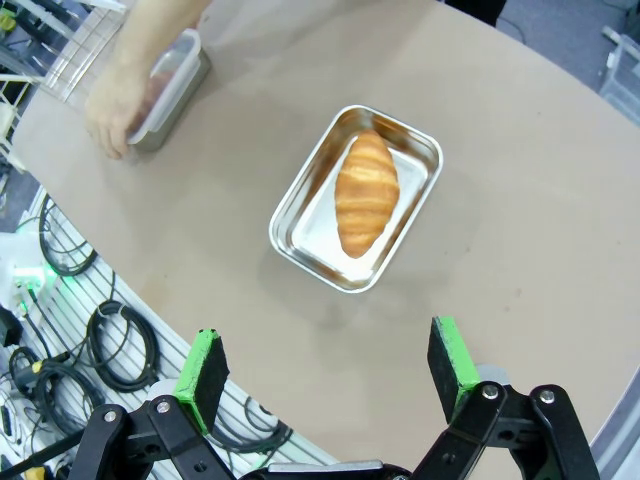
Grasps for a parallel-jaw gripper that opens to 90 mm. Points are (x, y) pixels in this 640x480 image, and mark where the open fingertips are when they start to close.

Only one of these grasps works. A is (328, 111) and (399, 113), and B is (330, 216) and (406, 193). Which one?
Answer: B

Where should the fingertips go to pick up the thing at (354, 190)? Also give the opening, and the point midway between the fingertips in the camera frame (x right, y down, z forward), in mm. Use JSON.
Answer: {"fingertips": [[331, 208], [403, 175]], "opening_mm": 90, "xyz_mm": [53, -62, 401]}

